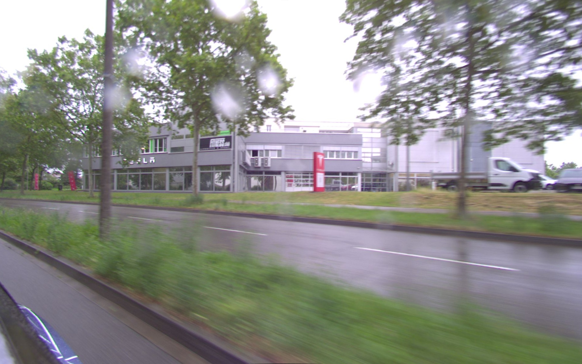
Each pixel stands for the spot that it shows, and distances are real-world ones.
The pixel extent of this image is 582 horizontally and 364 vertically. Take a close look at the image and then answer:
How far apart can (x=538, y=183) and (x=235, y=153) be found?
25.3 m

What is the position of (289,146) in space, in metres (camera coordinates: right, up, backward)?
(0.45, 4.71, -42.83)

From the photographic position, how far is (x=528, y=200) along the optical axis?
46.1ft

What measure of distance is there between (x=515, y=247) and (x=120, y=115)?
2733 centimetres

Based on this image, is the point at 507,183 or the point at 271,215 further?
the point at 507,183

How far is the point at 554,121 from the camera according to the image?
35.4 ft

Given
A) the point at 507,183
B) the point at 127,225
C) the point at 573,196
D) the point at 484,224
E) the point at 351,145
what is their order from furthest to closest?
1. the point at 351,145
2. the point at 507,183
3. the point at 573,196
4. the point at 484,224
5. the point at 127,225

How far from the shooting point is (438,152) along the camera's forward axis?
1728 inches

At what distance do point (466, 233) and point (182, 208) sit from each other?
14.2m

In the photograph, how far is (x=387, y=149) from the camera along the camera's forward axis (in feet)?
151

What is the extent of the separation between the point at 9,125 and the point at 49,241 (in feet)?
114

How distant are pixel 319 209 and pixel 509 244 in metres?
6.66

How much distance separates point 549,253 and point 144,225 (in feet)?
42.1

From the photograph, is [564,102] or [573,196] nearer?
[564,102]

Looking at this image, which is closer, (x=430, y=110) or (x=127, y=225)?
(x=127, y=225)

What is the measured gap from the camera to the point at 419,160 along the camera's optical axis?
43724 mm

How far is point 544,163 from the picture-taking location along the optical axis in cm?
4465

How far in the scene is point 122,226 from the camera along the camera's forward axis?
7808 mm

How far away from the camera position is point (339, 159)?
142 feet

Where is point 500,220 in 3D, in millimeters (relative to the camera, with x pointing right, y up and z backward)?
(5960, -1054, -8401)

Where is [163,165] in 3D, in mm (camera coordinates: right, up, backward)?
(-15002, 1846, -36981)

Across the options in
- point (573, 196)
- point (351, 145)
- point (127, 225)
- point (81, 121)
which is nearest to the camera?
point (127, 225)

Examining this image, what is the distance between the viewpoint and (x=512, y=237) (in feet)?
24.8
